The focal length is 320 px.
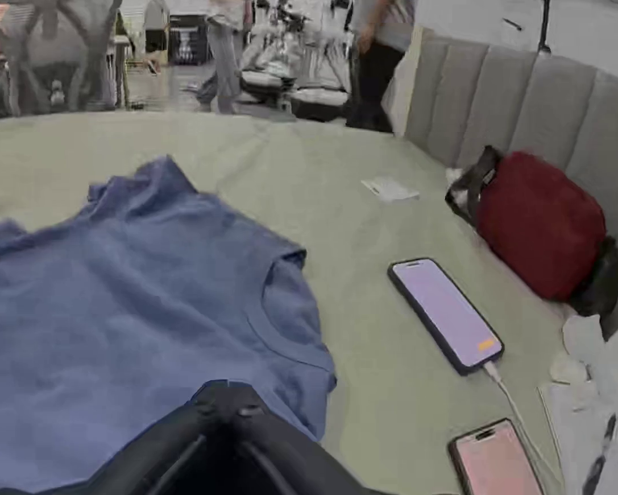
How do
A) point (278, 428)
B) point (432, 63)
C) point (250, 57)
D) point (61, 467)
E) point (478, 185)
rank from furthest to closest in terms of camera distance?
point (250, 57) → point (432, 63) → point (478, 185) → point (61, 467) → point (278, 428)

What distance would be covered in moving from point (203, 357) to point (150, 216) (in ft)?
0.783

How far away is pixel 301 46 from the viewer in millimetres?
3216

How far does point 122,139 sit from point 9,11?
75.3 cm

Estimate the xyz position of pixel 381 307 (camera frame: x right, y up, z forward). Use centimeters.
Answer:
(7.9, -6.4, 34.4)

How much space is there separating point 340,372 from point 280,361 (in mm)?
58

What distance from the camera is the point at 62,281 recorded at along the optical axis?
0.835 ft

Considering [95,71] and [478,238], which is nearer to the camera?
[478,238]

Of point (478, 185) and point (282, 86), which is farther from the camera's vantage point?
point (282, 86)

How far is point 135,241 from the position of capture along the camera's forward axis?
33.0 centimetres

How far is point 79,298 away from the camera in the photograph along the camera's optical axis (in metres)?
0.248

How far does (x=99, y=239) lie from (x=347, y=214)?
0.350 meters

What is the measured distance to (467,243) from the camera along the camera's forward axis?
496 mm

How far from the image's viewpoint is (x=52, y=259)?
0.894 feet

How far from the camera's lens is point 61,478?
4.87 inches

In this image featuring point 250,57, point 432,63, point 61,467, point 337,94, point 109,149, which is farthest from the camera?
point 250,57

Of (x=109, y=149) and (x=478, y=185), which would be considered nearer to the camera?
(x=478, y=185)

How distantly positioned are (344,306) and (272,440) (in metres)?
0.264

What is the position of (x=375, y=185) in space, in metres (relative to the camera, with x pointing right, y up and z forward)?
(0.131, 0.118, 0.617)

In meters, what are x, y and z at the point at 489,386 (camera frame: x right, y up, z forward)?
(0.186, -0.135, 0.280)

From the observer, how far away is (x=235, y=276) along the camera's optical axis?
1.059ft

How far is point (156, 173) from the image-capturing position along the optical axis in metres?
0.429

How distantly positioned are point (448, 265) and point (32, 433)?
1.612ft
